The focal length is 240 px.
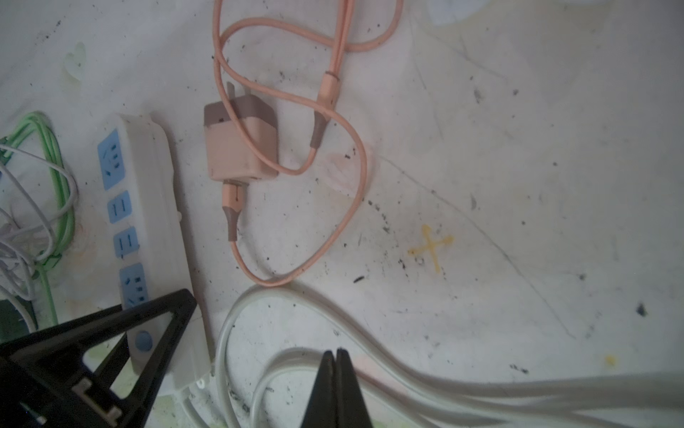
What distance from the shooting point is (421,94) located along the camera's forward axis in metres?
0.14

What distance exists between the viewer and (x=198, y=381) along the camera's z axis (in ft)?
0.56

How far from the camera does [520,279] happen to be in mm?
126

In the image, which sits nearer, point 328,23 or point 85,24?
point 328,23

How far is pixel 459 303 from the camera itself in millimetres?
136

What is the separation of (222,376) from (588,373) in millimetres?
228

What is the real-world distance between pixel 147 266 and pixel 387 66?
19.8 centimetres

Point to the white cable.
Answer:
(481, 392)

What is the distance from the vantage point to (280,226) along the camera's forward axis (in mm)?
169

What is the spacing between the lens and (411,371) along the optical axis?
14.5 centimetres

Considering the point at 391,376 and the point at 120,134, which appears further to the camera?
the point at 120,134

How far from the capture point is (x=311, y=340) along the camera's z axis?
0.16m

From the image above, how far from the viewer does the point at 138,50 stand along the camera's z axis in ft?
0.68

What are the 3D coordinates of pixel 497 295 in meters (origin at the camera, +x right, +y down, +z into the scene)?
(0.088, 0.035, 0.130)

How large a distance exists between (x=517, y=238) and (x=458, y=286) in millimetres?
38

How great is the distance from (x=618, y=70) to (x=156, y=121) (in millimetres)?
299

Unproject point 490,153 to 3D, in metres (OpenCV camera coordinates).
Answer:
(0.084, -0.037, 0.129)

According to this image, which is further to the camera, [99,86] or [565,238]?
[99,86]
